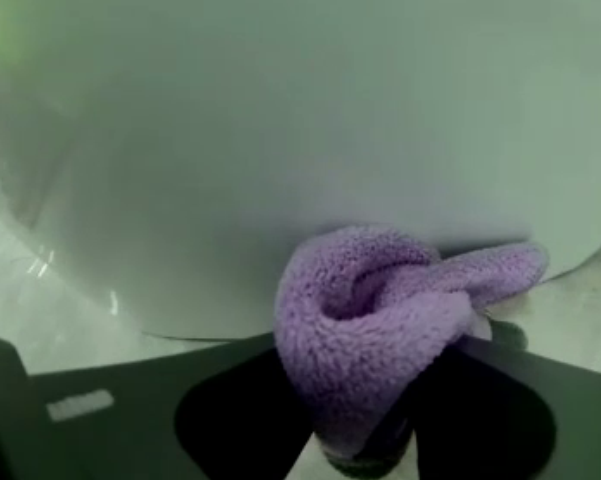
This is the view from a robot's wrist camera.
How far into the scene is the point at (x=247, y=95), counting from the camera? Its depth is about 70 mm.
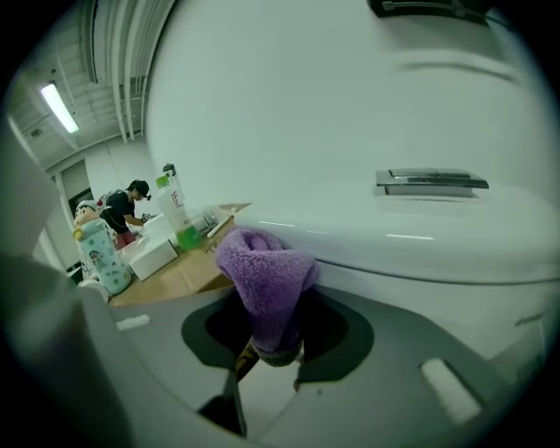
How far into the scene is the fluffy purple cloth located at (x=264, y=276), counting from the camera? Its depth is about 71 mm.
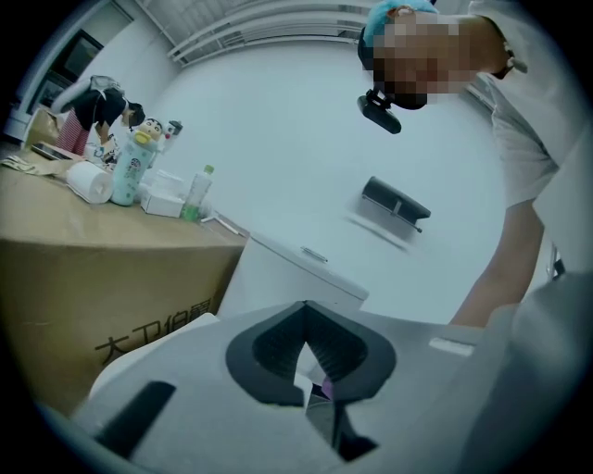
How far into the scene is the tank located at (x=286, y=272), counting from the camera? Its depth is about 352 mm.
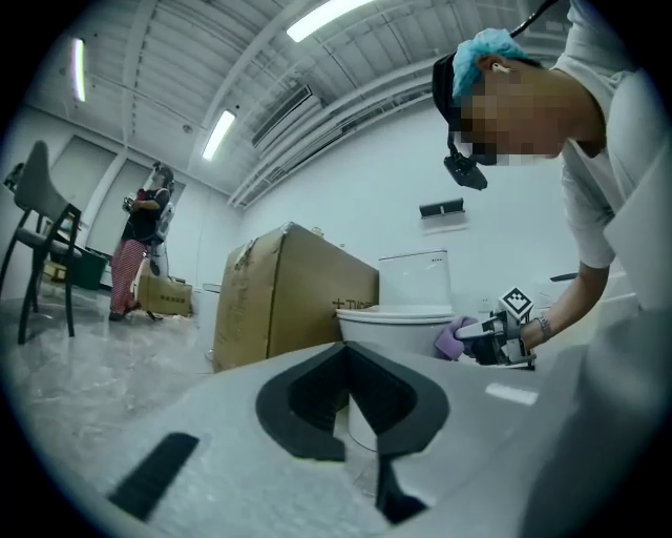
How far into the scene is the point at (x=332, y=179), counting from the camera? Its depth is about 1817 mm.
